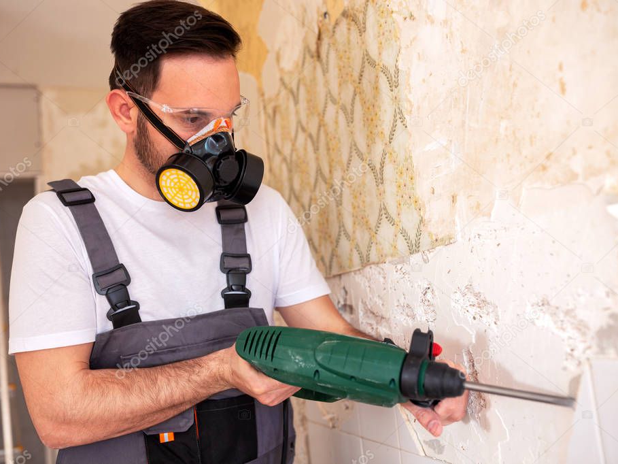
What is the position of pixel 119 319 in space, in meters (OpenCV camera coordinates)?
(-0.41, 0.19, 1.20)

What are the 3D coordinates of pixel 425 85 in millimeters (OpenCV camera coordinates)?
(250, -313, 1211)

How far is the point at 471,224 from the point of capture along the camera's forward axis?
42.8 inches

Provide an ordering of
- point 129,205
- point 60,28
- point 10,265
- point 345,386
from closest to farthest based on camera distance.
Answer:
point 345,386 < point 129,205 < point 60,28 < point 10,265

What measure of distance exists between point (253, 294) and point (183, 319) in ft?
0.69

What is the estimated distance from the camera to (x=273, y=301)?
147cm

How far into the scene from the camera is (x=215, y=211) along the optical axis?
1.43 metres

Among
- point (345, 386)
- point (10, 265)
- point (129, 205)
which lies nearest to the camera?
point (345, 386)

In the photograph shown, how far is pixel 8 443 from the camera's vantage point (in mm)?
2691

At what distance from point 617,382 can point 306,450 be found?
144 centimetres

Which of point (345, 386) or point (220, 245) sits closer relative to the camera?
point (345, 386)

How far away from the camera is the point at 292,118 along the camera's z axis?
2.07 metres

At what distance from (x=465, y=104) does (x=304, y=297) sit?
0.63m

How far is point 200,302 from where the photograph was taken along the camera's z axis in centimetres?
132

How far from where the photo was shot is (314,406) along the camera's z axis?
1950mm

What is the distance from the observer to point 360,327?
159 centimetres

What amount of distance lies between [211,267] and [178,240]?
4.1 inches

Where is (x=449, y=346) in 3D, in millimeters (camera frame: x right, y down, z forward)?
(290, 237, 1176)

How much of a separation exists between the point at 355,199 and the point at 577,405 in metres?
0.85

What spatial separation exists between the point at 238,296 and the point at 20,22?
2394 millimetres

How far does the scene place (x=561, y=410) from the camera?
90cm

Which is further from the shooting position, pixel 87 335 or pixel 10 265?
pixel 10 265
